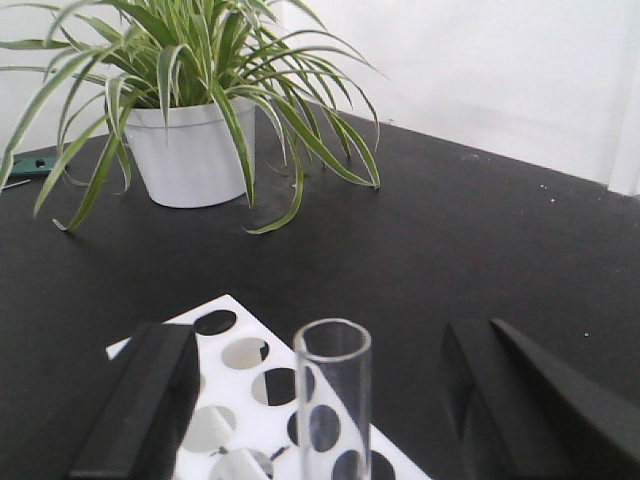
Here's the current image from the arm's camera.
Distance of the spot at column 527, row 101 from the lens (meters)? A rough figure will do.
~0.66 m
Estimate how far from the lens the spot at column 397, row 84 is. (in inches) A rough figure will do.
~34 in
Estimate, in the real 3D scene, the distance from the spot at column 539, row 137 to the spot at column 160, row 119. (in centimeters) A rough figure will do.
~49 cm
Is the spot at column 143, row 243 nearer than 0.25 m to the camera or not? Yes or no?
no
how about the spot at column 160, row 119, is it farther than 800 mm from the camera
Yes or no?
no
